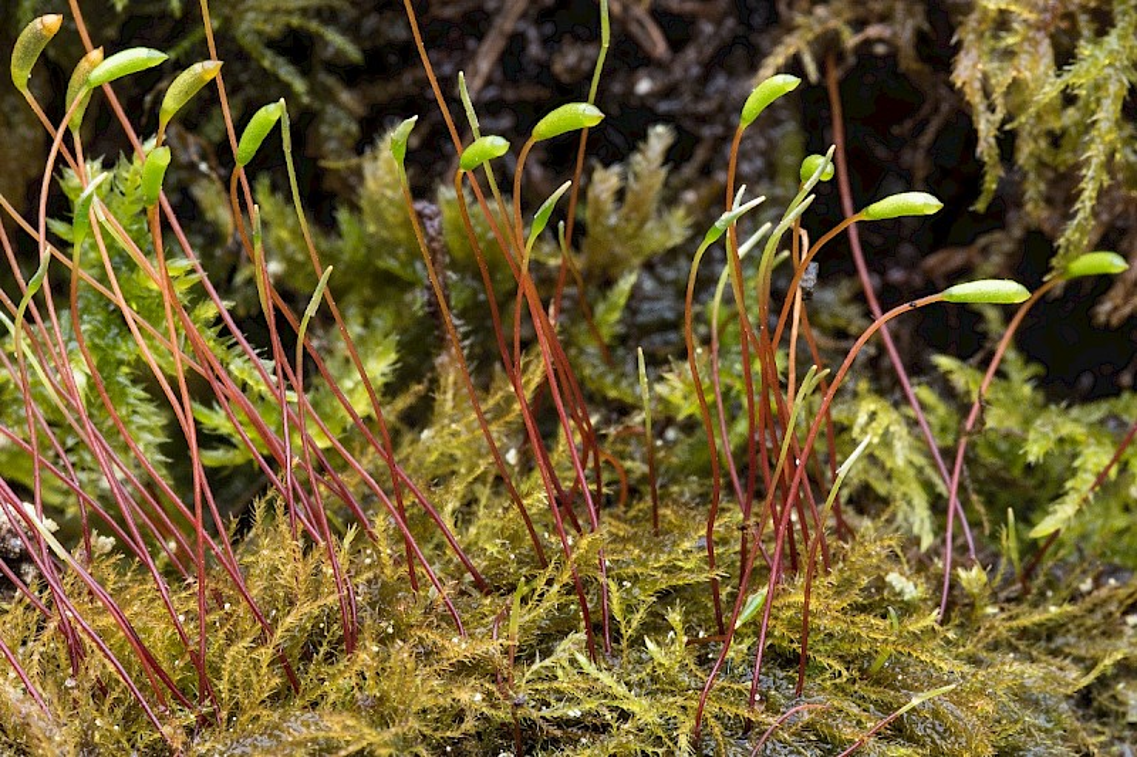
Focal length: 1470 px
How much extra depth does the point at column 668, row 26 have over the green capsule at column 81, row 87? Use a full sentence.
The front-to-back separation from the green capsule at column 81, row 87 back to the point at column 668, row 26 is 2.0 cm.
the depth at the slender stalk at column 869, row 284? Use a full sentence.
Measured from the camera, the slender stalk at column 869, row 284 is 5.8 cm away.
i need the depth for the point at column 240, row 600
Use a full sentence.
Measured from the camera, the point at column 240, row 600 is 4.6 cm away.
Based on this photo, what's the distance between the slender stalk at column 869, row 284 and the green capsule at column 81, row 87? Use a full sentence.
The direct distance between the slender stalk at column 869, row 284 and the green capsule at column 81, row 87 works out to 3.0 cm.
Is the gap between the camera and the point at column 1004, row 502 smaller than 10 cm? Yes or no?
yes
